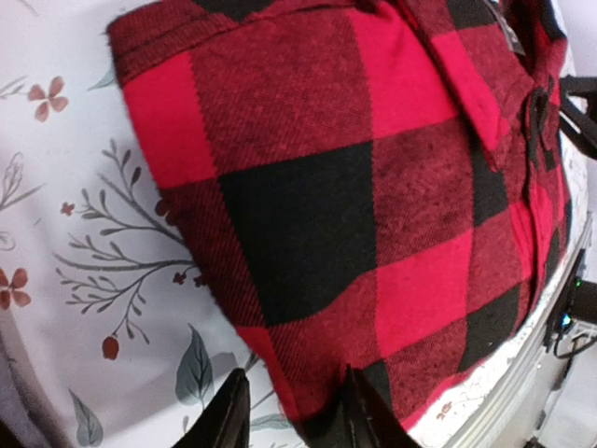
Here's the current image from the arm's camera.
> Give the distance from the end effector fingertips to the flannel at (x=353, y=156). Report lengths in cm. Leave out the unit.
7.1
